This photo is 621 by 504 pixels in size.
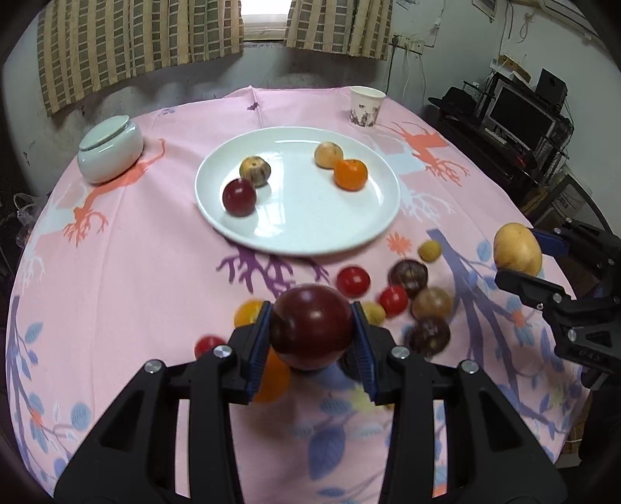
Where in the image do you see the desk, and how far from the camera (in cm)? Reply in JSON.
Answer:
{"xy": [128, 279], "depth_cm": 19.5}

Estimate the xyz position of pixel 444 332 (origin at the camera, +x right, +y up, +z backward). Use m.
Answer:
(0.113, -0.073, -0.170)

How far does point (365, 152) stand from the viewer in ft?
1.08

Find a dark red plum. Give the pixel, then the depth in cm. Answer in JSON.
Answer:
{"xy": [311, 326], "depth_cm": 9.2}

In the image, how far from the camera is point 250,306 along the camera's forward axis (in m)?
0.17

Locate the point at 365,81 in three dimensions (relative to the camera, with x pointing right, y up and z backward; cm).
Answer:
(27.2, 81.0, -94.8)

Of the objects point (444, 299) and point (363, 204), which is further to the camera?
point (363, 204)

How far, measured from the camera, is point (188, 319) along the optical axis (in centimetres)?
18.6

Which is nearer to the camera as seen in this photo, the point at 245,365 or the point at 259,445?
the point at 245,365

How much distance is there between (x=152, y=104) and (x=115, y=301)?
952 millimetres

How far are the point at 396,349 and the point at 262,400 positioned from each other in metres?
0.11

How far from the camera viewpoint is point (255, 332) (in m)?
0.09

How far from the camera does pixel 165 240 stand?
0.754 feet

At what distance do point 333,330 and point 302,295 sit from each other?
20 mm

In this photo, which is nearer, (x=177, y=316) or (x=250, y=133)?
(x=177, y=316)

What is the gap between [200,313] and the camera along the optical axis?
7.52 inches

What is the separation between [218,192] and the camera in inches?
10.63

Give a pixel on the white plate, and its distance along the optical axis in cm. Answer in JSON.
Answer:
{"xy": [299, 233], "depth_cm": 25.0}

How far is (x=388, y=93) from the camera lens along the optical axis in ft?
3.31

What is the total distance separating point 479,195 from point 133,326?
20.32 inches
